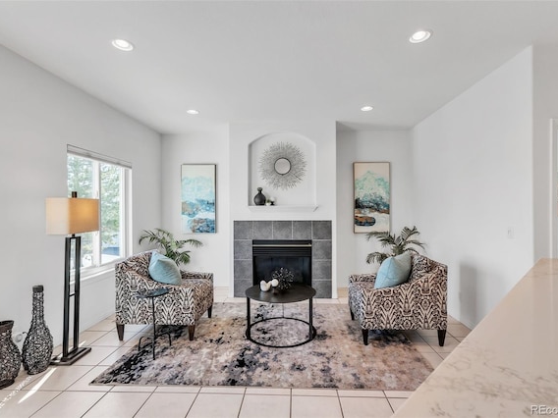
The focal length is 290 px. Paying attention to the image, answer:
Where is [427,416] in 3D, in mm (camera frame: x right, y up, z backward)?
(211, -295, -414)

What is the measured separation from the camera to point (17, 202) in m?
2.51

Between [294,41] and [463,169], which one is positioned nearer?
[294,41]

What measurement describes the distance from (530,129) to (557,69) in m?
0.53

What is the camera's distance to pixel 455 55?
254 centimetres

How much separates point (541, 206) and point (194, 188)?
15.2ft

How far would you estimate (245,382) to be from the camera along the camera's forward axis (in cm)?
231

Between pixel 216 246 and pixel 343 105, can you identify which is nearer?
pixel 343 105

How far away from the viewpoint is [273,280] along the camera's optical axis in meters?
3.08

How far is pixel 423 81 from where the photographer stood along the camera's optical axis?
3.08 m

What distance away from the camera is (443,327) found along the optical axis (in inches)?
111

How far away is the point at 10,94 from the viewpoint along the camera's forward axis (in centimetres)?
248

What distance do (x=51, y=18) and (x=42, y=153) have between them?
4.22ft

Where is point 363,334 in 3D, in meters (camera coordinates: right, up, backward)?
(0.84, -1.24, -2.88)

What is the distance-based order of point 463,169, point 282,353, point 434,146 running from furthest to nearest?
1. point 434,146
2. point 463,169
3. point 282,353

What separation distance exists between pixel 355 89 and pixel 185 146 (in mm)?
3220

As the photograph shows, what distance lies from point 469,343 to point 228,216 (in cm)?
451

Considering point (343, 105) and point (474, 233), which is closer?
point (474, 233)

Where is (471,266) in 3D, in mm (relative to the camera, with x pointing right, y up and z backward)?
(2156, -645, -3268)

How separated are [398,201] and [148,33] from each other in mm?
4323

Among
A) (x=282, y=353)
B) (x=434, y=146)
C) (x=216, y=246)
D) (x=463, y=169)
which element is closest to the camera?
(x=282, y=353)

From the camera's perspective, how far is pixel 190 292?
2.94 meters

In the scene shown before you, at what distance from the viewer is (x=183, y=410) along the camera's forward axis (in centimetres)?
200
